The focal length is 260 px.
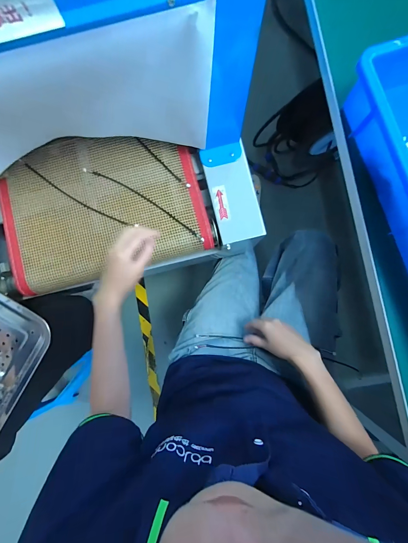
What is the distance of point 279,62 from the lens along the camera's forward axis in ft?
3.51

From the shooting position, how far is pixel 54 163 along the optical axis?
0.51 meters

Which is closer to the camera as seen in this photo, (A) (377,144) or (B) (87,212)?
(A) (377,144)

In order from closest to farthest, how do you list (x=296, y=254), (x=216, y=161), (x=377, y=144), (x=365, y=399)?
(x=377, y=144) → (x=216, y=161) → (x=296, y=254) → (x=365, y=399)

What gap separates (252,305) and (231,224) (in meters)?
0.23

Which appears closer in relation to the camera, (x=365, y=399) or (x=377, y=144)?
(x=377, y=144)

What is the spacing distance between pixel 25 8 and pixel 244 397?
51.0 cm

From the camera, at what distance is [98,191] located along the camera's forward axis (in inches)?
19.90

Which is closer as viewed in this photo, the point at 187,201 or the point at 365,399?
the point at 187,201

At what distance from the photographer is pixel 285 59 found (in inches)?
41.25

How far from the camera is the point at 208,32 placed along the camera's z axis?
0.27m

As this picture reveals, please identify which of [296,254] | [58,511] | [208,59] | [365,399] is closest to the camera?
[58,511]

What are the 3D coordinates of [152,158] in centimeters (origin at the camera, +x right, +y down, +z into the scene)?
(-10.3, -22.5, 51.1)

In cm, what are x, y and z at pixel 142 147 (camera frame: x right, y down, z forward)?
(-12.2, -24.8, 51.4)

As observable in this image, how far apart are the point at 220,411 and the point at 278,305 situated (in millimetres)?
264

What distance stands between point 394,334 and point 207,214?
1.138 ft

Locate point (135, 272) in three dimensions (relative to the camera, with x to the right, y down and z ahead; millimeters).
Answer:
(-105, 2, 397)

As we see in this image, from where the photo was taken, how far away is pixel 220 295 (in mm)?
610

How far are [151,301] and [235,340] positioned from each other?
57.8cm

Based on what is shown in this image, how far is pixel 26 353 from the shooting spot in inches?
19.18

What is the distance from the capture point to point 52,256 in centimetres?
50.1

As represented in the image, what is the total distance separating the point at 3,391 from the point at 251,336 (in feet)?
1.61

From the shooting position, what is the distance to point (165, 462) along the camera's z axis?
0.917 feet
